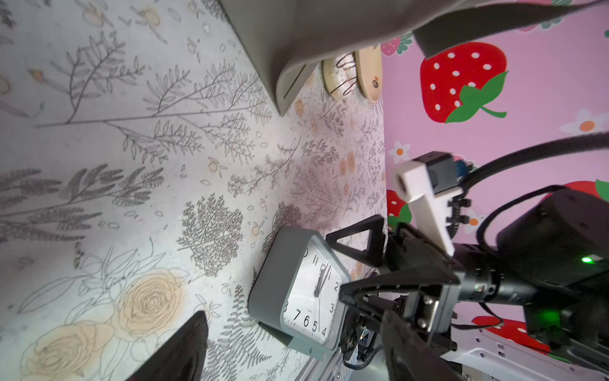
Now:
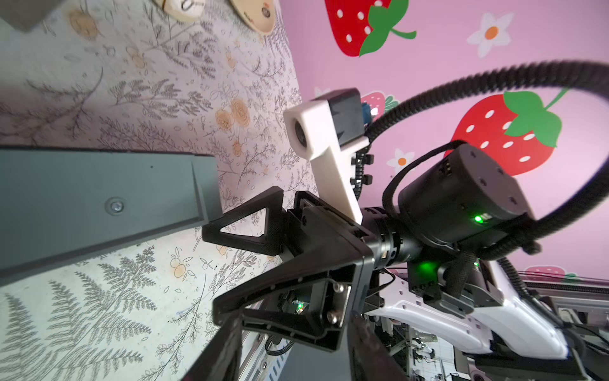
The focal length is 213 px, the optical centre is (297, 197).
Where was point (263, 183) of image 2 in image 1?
[355, 218]
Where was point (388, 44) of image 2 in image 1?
[476, 118]
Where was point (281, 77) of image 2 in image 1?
[375, 132]
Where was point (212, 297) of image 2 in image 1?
[321, 302]
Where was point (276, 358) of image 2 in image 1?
[346, 372]
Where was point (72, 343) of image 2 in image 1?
hidden
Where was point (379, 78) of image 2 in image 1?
[462, 145]
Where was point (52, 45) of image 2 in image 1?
[287, 122]
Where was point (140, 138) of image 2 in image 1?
[307, 179]
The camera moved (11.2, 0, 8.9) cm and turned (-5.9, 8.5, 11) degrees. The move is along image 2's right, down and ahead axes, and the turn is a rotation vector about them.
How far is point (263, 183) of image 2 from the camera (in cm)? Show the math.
Same point in image 1: (355, 218)
Lens distortion: small
Without the rotation = (355, 218) rotated by (5.9, -8.5, -11) degrees = (323, 188)
Parallax in x = 323 - 263 = 60 px
Pixels from centre = 323 - 297 = 26 px
Depth = (focal length * move right - pixels from centre * move ahead) / parallax = (213 * 11.2 - 26 * 8.9) / 60 = (2385.6 - 231.4) / 60 = 2154.2 / 60 = 35.9 cm
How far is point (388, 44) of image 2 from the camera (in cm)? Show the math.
Same point in image 1: (476, 118)
Lens distortion: small, but non-square pixels can throw off triangulation
Depth by eye: about 45.2 cm
